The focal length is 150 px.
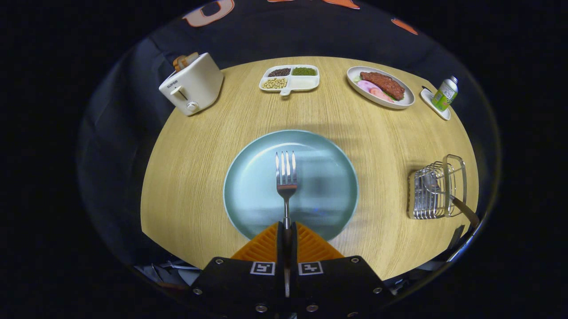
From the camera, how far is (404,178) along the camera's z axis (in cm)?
19.9

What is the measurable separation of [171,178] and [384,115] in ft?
1.74

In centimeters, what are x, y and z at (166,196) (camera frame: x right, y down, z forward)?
(-29.7, 8.6, 25.6)

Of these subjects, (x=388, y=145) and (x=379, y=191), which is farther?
(x=388, y=145)

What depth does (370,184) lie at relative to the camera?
0.687 ft

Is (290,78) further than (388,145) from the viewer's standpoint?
Yes

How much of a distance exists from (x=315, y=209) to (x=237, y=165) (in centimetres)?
14.7

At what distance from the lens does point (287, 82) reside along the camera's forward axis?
310 millimetres

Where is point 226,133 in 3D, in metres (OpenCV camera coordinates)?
(-0.135, -0.082, 0.295)

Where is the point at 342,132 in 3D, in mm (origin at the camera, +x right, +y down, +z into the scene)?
(104, -73, 256)

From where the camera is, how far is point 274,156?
24.6 cm

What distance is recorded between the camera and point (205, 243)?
0.21 meters

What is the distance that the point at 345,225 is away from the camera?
0.17 metres

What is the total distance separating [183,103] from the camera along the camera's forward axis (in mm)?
285

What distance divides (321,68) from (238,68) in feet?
1.10

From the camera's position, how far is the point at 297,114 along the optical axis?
28.8 cm

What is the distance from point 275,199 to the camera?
219 mm

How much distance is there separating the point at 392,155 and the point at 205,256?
1.394ft

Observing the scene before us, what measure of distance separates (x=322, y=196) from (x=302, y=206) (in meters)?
0.04

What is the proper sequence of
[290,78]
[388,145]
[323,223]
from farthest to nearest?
[290,78]
[388,145]
[323,223]

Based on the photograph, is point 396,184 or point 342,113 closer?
point 396,184

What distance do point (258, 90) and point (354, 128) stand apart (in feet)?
0.90

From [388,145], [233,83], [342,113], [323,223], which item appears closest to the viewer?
[323,223]
